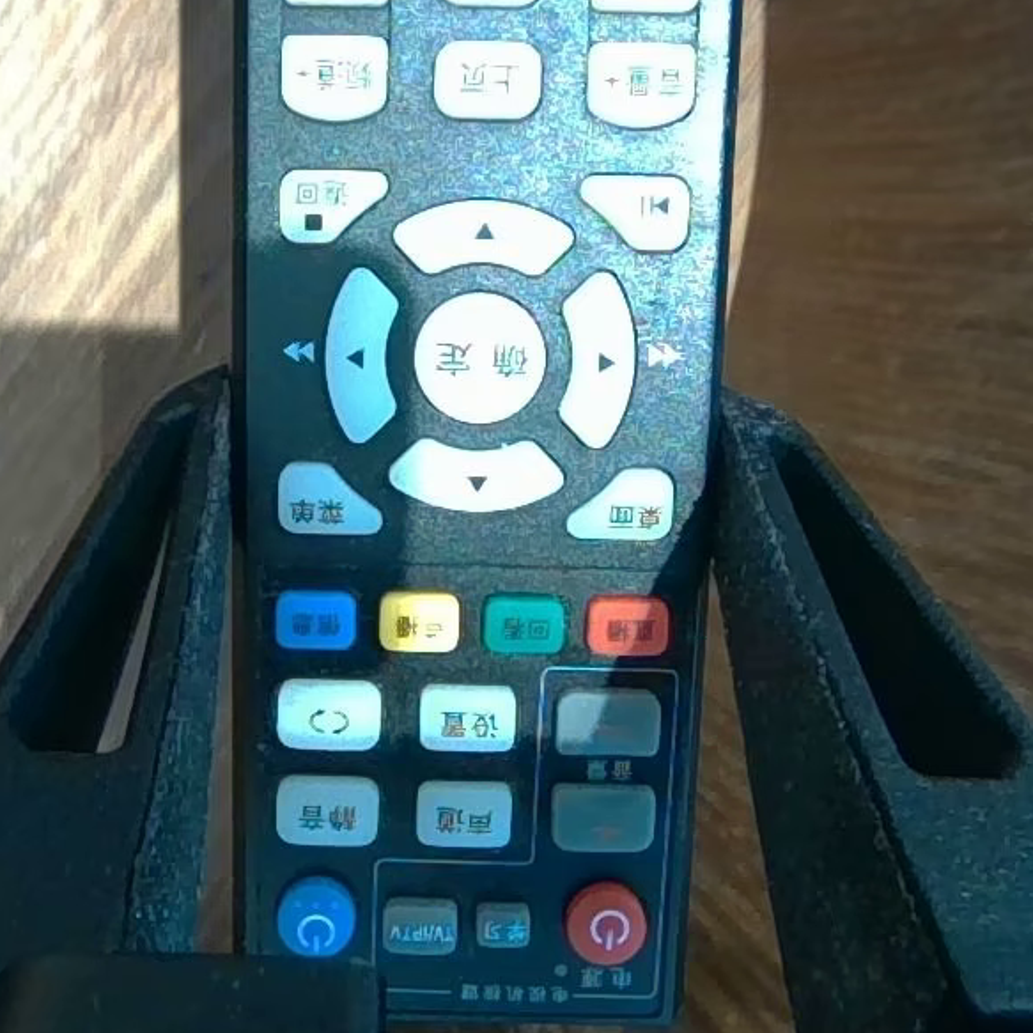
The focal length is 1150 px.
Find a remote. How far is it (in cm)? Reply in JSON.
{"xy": [484, 330], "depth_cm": 10.6}
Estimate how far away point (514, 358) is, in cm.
10.6
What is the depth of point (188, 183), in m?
0.18
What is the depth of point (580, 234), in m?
0.10
